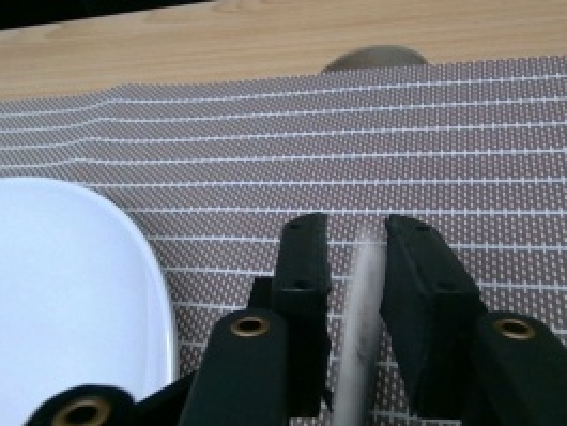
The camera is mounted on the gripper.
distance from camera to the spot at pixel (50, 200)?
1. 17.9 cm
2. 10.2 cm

1. 17.9 cm

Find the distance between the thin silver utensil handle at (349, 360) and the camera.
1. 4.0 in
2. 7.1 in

1. 4.0 in

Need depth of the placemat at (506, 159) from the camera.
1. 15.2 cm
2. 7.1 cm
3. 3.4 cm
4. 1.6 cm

1. 15.2 cm

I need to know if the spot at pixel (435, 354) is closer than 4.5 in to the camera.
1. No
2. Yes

2. Yes

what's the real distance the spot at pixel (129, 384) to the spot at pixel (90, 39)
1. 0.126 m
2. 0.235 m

2. 0.235 m

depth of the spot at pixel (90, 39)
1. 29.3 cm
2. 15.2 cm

1. 29.3 cm

